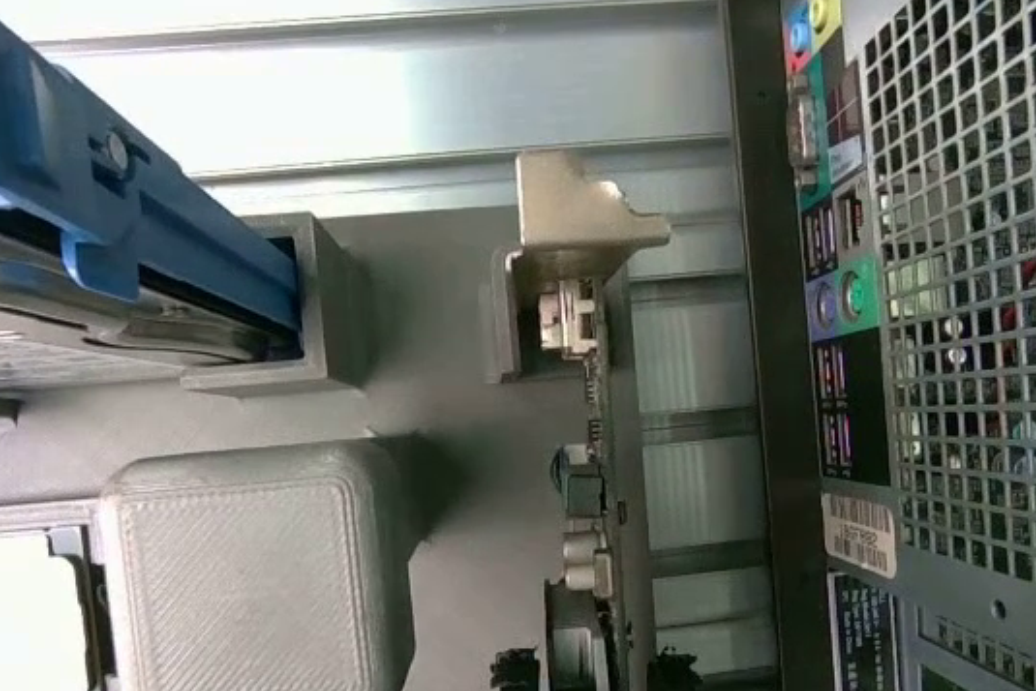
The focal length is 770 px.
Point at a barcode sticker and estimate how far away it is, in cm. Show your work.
Pixel: (868, 533)
Edges: (858, 498), (858, 568)
Apparent size = 568 − 498 = 70 px
Physical size ≈ 1.8 cm
Distance from the camera = focal length × physical size ÷ apparent size = 770 × 1.8 ÷ 70 = 19.8 cm
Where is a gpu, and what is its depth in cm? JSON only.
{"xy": [597, 562], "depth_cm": 14.6}
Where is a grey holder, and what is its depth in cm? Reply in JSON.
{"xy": [334, 316], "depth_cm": 18.2}
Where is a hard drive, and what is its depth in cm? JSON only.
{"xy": [35, 320], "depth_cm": 9.9}
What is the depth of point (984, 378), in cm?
13.9
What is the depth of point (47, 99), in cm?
7.2
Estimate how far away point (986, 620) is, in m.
0.14
